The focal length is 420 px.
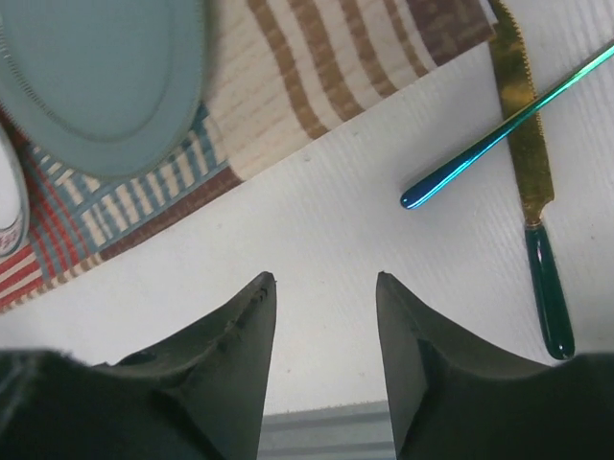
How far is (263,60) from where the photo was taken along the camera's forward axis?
245 millimetres

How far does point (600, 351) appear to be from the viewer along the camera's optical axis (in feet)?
0.724

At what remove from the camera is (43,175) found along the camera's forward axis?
0.379m

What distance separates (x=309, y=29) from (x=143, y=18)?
112mm

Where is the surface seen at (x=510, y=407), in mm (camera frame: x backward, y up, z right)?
(-45, -20, 23)

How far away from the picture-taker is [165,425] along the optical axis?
0.055 m

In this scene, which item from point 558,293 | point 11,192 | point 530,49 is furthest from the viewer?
point 11,192

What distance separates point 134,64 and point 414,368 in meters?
0.276

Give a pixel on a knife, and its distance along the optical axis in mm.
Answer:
(536, 192), 205 mm

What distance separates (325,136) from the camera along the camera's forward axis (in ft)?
0.811

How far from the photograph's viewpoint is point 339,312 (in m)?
0.294

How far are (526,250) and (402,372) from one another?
0.160 m

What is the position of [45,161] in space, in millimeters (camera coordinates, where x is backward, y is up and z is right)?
(-370, 59, -226)

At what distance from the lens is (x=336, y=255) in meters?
0.276

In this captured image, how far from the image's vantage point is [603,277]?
0.678 ft

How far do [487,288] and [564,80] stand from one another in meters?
0.118

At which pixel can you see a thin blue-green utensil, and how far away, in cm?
[510,124], 19.9 cm

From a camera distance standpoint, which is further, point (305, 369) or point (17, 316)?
point (17, 316)

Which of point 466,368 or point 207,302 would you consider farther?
point 207,302
